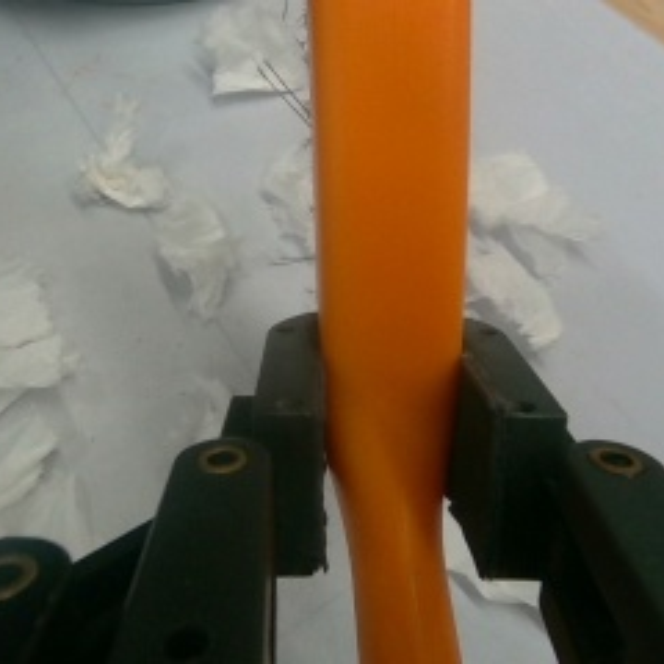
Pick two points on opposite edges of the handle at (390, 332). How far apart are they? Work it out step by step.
Real span ≈ 2.1 cm
Opposite edges: (319, 332), (460, 332)
Span in pixels = 460 − 319 = 141 px
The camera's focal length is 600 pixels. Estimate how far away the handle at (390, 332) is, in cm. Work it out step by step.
Distance from the camera = focal length × real span ÷ span in pixels = 600 × 2.1 ÷ 141 = 8.9 cm
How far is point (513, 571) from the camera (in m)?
0.08
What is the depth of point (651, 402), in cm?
22.8
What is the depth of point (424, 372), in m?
0.09
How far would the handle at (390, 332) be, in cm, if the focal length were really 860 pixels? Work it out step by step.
Distance from the camera = focal length × real span ÷ span in pixels = 860 × 2.1 ÷ 141 = 12.8 cm
